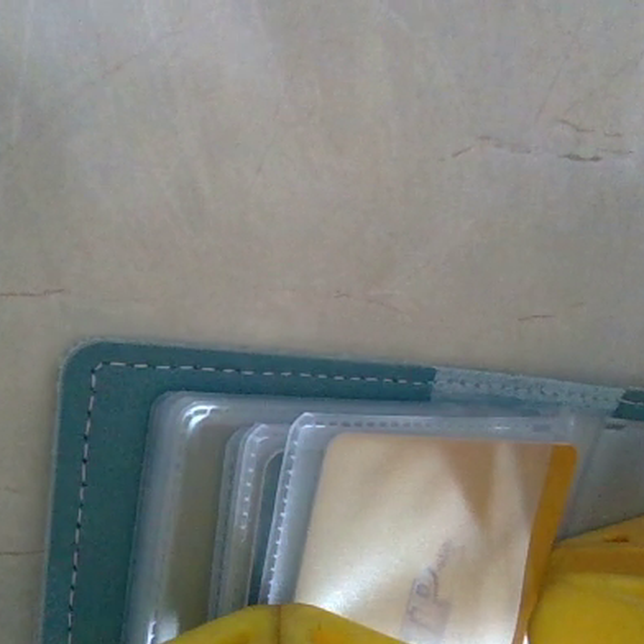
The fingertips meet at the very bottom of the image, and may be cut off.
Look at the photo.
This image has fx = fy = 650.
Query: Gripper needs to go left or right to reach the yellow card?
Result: Right
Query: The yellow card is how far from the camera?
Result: ~10 centimetres
